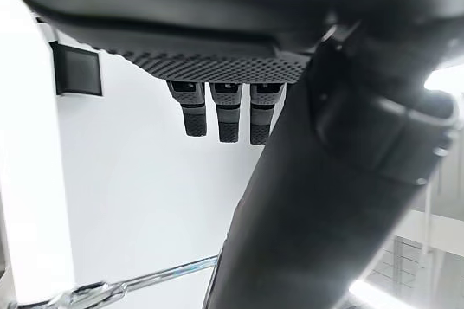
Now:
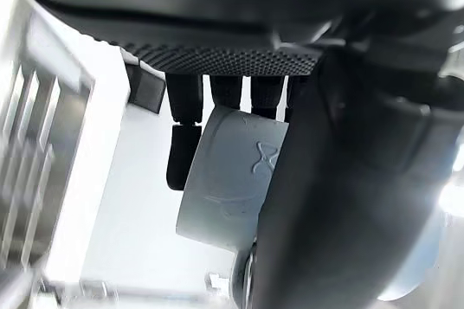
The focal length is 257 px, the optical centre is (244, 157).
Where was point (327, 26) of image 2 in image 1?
moved
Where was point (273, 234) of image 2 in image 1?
on the gripper
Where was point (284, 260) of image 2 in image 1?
on the gripper
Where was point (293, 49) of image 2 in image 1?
on the gripper
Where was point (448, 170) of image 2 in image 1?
on the gripper
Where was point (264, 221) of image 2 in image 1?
on the gripper
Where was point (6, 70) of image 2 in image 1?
out of view
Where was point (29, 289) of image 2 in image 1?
out of view
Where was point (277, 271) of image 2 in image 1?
on the gripper
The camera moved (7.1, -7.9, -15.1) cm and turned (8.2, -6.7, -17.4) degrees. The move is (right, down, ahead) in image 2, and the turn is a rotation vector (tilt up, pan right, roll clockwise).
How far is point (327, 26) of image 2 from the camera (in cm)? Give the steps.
Match in image 1: it moved, so can't triangulate
Estimated depth ~ 4.6 cm
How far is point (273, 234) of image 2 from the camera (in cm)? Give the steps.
Match in image 1: it moves with the camera, so can't triangulate
Estimated depth ~ 6.3 cm
